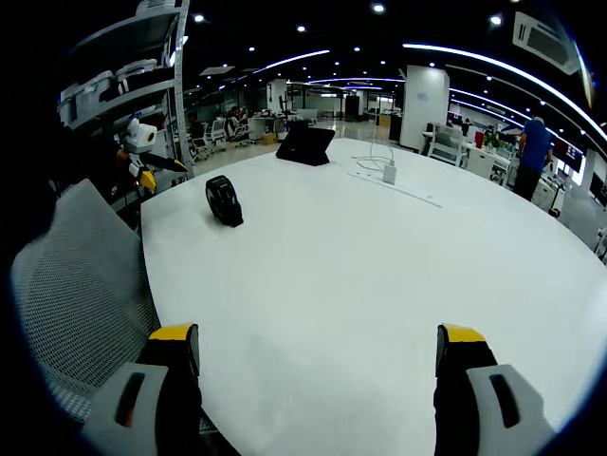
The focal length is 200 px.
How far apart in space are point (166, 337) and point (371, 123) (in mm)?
6567

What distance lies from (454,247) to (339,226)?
235mm

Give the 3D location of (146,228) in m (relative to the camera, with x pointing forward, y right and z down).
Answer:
(0.385, -0.414, -0.013)

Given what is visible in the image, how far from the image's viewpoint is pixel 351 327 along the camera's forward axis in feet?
0.689

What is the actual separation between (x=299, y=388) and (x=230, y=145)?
18.645ft

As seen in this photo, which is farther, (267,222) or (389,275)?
(267,222)

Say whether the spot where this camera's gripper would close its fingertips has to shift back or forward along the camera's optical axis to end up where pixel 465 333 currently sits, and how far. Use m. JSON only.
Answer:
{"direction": "back", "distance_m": 0.051}

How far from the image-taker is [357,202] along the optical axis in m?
0.450

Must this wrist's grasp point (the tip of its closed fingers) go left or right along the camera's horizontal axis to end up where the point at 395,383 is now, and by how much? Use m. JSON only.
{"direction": "right", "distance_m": 0.081}

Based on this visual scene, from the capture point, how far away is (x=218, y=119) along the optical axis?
4.301m

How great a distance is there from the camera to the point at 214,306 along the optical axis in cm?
23.0

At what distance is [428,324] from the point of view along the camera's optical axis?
20.1 centimetres

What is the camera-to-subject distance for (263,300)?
0.241 metres

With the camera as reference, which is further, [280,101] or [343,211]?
[280,101]

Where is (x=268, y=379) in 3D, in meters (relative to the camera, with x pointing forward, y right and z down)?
(0.159, -0.042, 0.145)

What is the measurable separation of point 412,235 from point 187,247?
424mm

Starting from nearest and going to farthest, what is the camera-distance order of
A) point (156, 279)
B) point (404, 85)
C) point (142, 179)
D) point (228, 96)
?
point (156, 279)
point (142, 179)
point (404, 85)
point (228, 96)

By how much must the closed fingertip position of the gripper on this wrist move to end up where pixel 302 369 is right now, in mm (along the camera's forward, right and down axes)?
(45, -13, 75)

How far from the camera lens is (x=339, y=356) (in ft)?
0.594

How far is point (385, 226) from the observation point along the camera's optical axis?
37.2 centimetres

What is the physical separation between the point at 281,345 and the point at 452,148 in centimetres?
312.2

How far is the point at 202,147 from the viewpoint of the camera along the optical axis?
388.9 centimetres

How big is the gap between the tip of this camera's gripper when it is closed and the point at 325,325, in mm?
98

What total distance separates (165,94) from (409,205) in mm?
1744

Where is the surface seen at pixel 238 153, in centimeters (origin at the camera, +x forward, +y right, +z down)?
(399.6, -158.9, -176.3)

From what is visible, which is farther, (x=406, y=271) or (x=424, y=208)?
(x=424, y=208)

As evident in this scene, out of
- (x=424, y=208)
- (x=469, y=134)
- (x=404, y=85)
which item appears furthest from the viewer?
(x=404, y=85)
